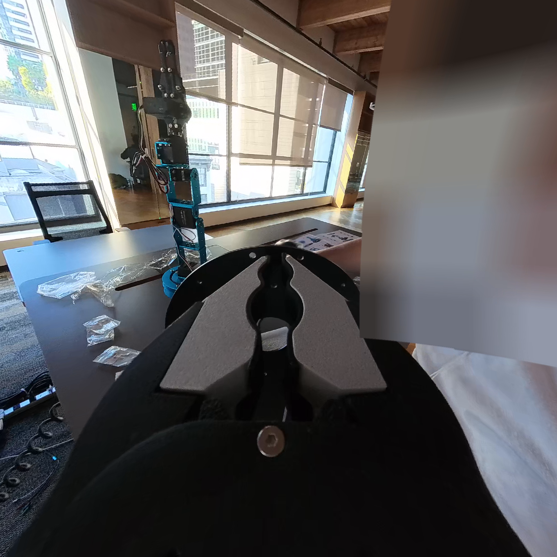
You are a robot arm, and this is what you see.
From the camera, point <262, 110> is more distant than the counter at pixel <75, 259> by 2.84 metres.
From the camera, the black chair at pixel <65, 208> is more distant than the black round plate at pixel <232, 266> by 1.81 metres.
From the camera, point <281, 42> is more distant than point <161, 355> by 3.68 metres.
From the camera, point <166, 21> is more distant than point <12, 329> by 0.59 metres.
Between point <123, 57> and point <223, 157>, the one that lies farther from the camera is point <223, 157>.
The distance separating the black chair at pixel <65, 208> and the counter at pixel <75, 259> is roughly 0.85 metres.
